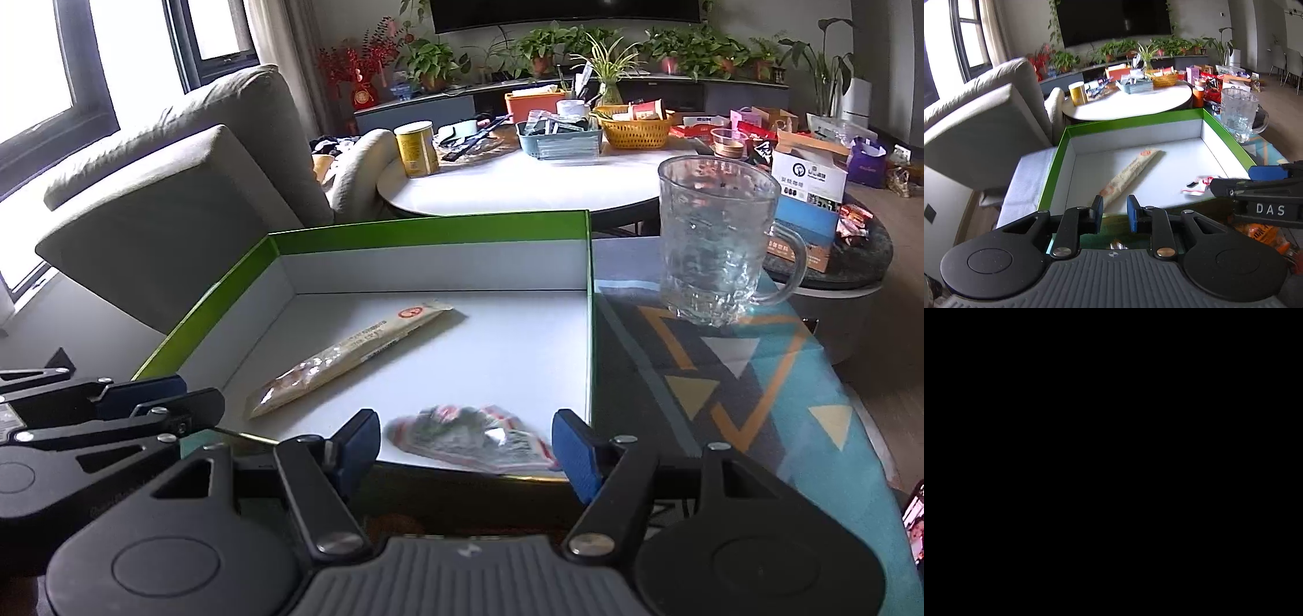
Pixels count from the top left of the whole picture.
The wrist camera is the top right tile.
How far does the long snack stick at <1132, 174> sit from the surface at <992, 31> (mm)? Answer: The distance is about 2370 mm.
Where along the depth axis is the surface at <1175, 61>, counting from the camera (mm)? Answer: Roughly 2243 mm from the viewpoint.
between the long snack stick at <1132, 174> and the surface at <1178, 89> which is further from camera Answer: The surface at <1178, 89> is farther.
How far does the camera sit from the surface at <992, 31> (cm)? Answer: 131.3 cm or so.
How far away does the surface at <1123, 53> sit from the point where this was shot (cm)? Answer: I'd say 212.5 cm.
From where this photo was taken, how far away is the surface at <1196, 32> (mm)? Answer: About 2143 mm.
